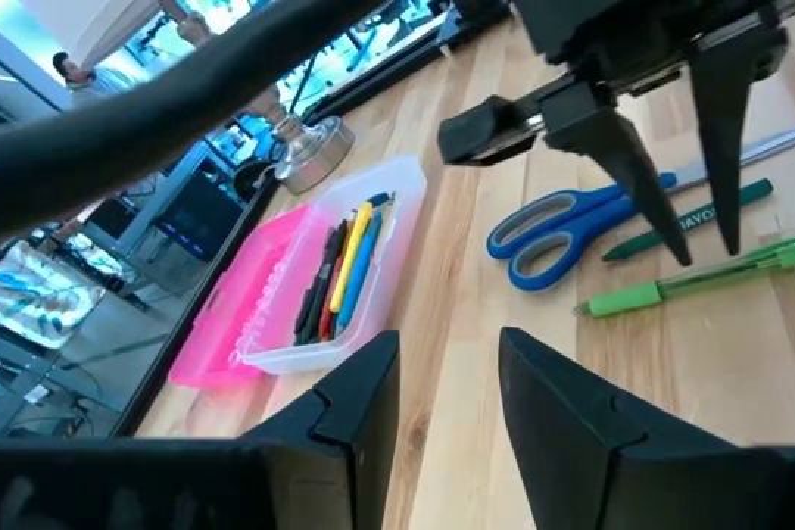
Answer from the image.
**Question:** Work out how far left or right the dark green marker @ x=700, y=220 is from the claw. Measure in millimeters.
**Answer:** 146 millimeters right

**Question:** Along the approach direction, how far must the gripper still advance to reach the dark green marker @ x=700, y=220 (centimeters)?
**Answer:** 15.2 centimeters

